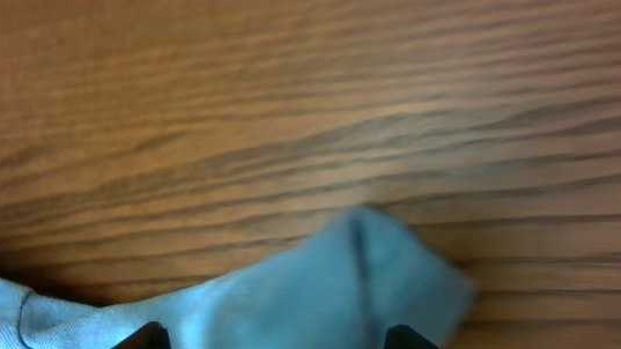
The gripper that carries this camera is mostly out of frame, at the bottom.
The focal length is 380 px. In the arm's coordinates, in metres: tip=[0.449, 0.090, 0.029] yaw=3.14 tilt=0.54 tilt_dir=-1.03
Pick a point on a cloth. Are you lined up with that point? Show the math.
Cloth: at (276, 328)
Going straight down, the gripper lands at: (303, 313)
Gap right in the image ≈ -0.009 m
Gap up in the image ≈ -0.006 m
Image right, in the arm's axes = (cos(yaw), sin(yaw)) = (cos(3.14), sin(3.14)) = (-1.000, 0.002)
Image up, in the arm's axes = (-sin(yaw), cos(yaw)) = (-0.002, -1.000)
Move = gap right · image right + gap up · image up = -0.009 · (-1.000, 0.002) + (-0.006) · (-0.002, -1.000) = (0.009, 0.006) m
Goal = tip + move = (0.449, 0.090) + (0.009, 0.006) = (0.458, 0.096) m
Distance to move = √(0.009² + 0.006²) = 0.011 m
Lined up (within 0.02 m)? 0.011 < 0.02, so yes
